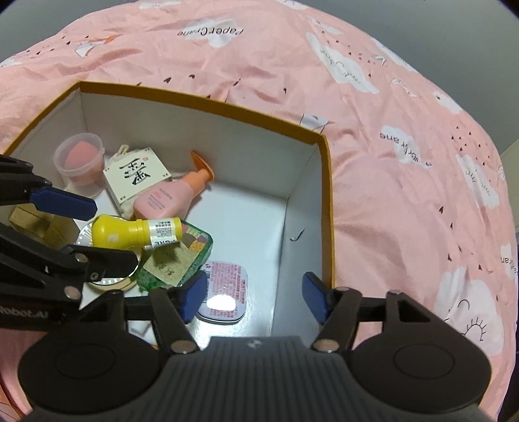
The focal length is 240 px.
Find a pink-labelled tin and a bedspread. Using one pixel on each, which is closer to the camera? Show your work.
Pink-labelled tin: at (225, 290), depth ≈ 22.4 cm
Bedspread: at (389, 136), depth ≈ 45.4 cm
Compare the depths: 22.4 < 45.4
Closer to the camera: pink-labelled tin
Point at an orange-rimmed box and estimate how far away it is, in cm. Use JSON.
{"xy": [328, 207], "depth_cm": 18.1}
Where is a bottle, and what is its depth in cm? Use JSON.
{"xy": [129, 232], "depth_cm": 17.7}
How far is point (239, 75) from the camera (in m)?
0.407
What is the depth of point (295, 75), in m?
0.427
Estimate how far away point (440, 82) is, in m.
1.214
